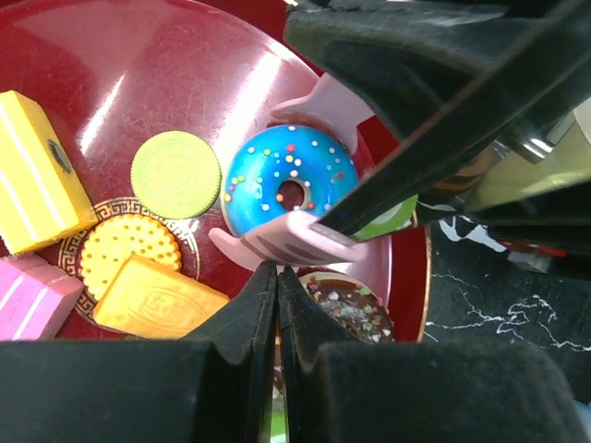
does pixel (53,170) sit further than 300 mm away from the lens no
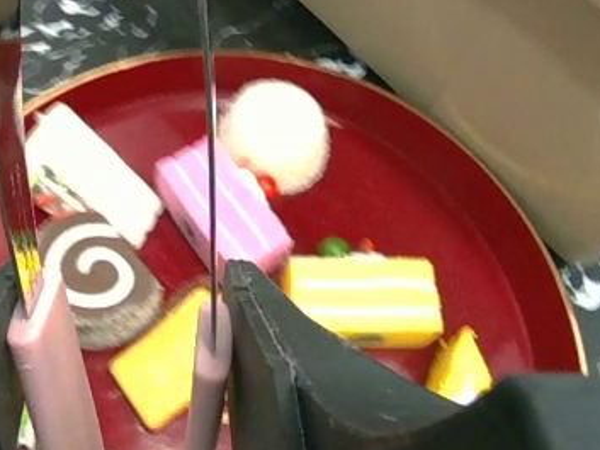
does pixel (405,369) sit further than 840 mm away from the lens no
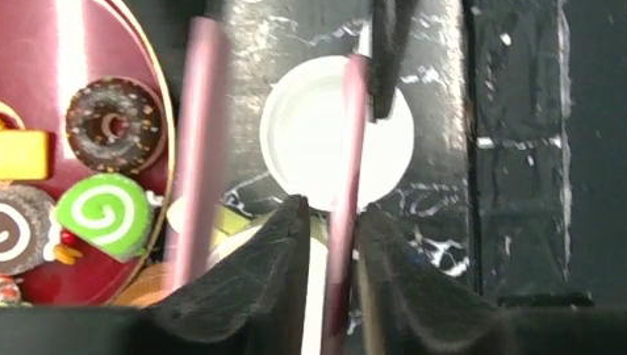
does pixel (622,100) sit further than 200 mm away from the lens yes
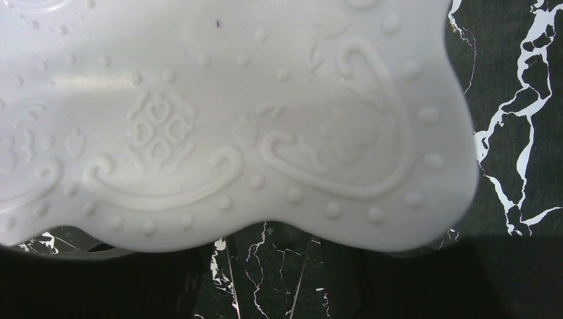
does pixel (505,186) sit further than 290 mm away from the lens no
